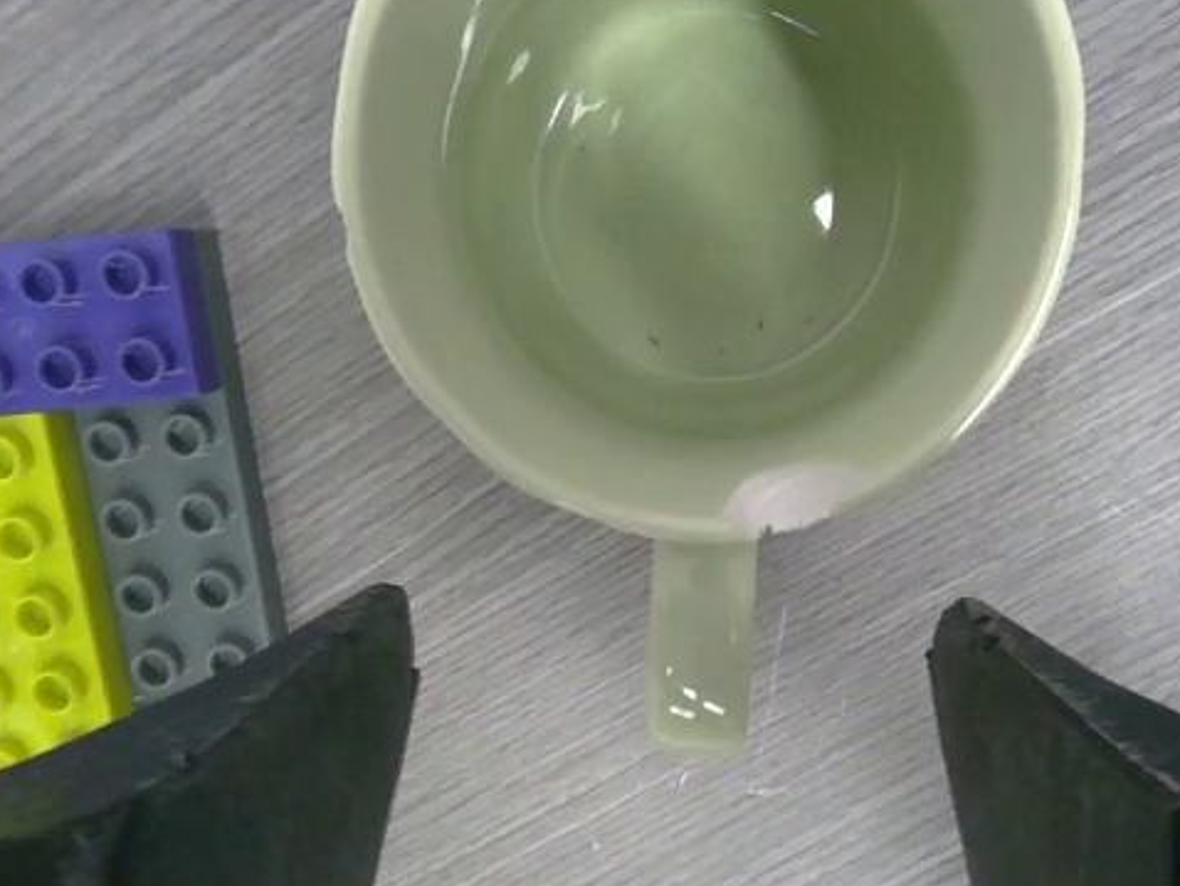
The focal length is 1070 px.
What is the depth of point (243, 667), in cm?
11.2
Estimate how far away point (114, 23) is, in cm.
20.5
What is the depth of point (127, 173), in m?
0.21
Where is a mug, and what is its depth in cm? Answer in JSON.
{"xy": [707, 127], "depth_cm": 19.8}
